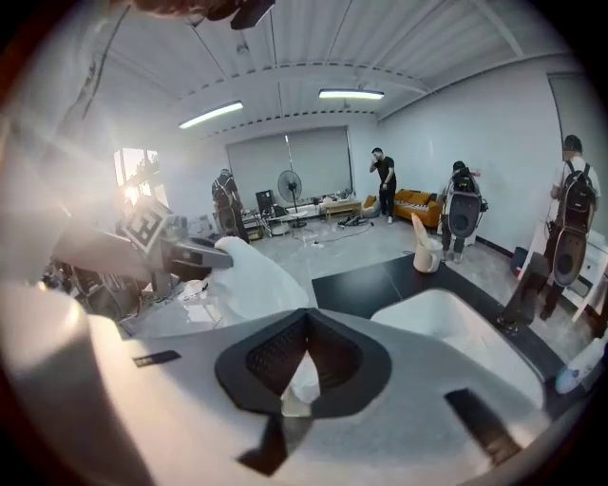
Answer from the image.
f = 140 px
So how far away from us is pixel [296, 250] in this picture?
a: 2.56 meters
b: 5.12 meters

a

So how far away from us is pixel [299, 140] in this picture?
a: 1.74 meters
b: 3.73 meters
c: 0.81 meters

b

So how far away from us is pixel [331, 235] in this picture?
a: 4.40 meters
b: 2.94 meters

b

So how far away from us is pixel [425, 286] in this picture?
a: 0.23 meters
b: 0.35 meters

b

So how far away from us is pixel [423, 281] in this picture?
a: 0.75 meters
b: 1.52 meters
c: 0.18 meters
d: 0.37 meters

d

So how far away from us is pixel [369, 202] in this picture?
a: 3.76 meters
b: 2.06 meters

a

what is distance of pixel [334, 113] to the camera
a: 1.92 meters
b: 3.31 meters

b

